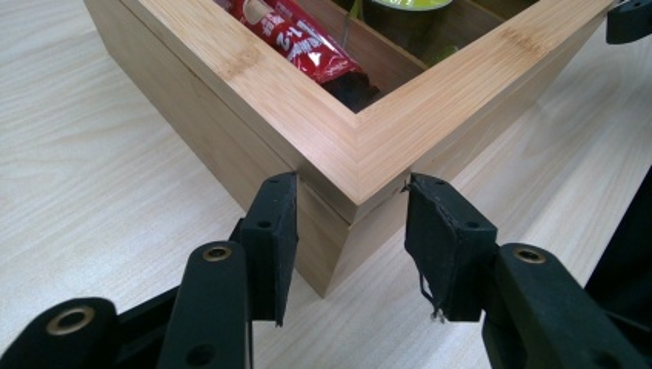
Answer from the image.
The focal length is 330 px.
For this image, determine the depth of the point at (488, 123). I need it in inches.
5.9
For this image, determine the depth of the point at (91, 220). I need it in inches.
6.5
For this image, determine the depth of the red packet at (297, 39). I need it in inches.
5.3
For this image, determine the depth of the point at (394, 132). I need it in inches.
3.5
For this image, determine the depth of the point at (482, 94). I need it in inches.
4.0
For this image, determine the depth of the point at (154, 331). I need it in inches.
2.5
